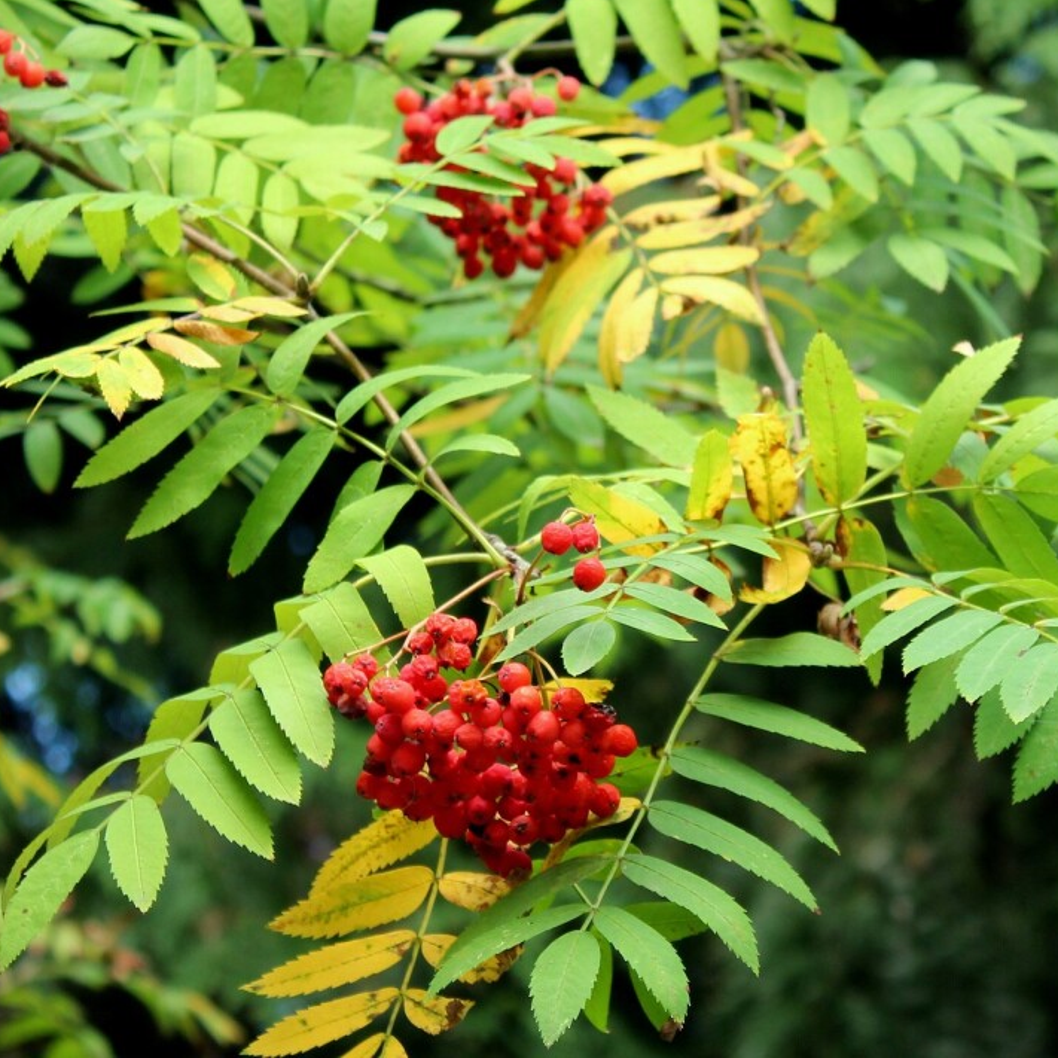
Prompt: Length of the yellow leaf seen at (335,964) (longest side)? Tell me briefly.
Response: 2.0 inches, roughly.

Prompt: Let me know the length of the berry cluster seen at (481,746). Tell me briefly.
Response: It measures roughly 3.5 inches.

Prompt: Along the viewing direction, how far away is the berry cluster seen at (481,746)? Tell me briefly.
Response: About 24.4 inches.

